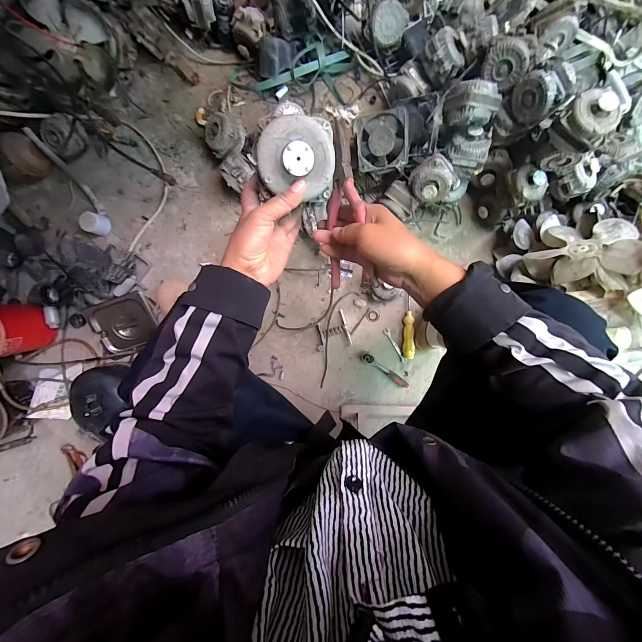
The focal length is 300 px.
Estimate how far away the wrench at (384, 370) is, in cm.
79.9
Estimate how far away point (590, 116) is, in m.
0.47
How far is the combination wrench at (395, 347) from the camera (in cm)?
80.7
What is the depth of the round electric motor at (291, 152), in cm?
31.7
